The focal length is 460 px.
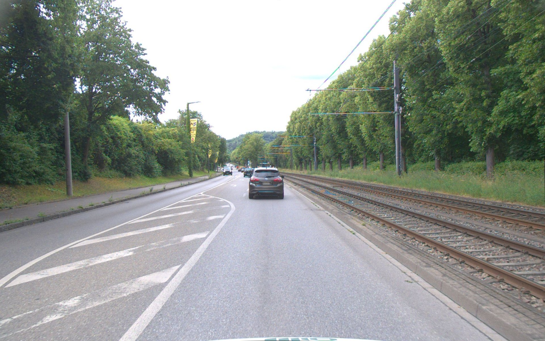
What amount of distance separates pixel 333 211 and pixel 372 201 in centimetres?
581

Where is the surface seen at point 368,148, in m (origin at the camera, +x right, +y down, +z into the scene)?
(11.57, -2.35, 57.63)

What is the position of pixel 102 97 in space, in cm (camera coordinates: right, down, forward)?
(-1183, -452, 3109)

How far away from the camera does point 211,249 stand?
28.7ft

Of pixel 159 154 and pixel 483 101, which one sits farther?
pixel 159 154

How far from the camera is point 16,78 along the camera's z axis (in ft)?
67.3

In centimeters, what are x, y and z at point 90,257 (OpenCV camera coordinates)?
(-331, 152, 815)

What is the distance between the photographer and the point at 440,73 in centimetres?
3384

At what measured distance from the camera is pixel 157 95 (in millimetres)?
31164

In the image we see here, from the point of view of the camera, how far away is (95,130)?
30.3 meters

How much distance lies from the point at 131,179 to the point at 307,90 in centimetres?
1738

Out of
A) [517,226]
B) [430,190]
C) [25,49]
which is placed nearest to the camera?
[517,226]

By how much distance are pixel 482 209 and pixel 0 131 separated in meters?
21.0

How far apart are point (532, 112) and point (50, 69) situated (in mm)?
23968

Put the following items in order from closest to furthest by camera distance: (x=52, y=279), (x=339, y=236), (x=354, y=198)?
1. (x=52, y=279)
2. (x=339, y=236)
3. (x=354, y=198)

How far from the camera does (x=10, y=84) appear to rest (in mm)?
22451

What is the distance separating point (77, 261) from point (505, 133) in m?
24.8

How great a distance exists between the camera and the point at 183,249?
874cm

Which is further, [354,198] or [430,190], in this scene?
[430,190]

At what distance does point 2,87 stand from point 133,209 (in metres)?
7.19

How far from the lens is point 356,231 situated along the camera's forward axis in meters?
11.3

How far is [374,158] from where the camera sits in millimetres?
58953
